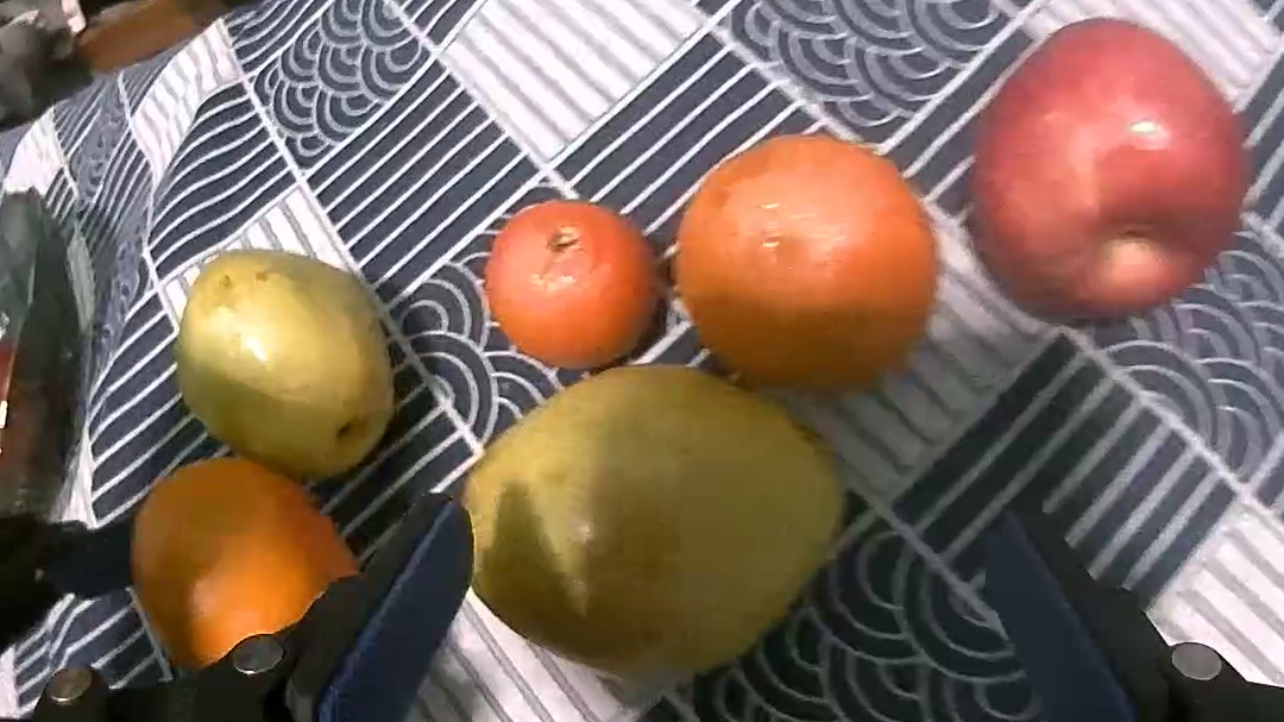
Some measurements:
Would turning the camera left swing it away from or toward the red apple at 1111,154? Return JSON. Answer: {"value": "away from"}
Which direction, left or right in the image, do you nudge the small red fruit at 568,271 to move it farther from the red apple? Return JSON. Answer: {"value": "left"}
From the camera's viewpoint, should the small red fruit at 568,271 be moved left or right to close the sideways gap to the tangerine at 806,245? Return JSON. Answer: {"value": "right"}
